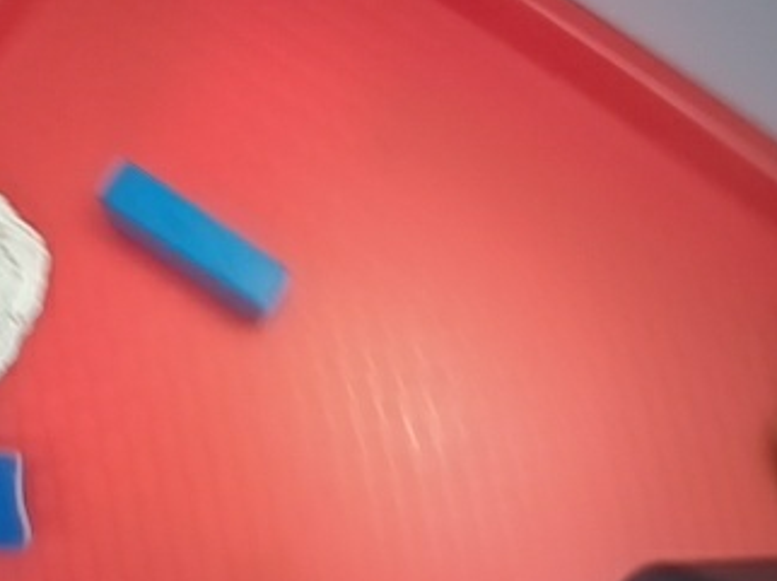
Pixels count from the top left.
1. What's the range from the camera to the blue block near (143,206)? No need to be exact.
23 cm
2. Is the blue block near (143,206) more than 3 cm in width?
no
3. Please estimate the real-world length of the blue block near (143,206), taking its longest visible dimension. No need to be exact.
6 cm
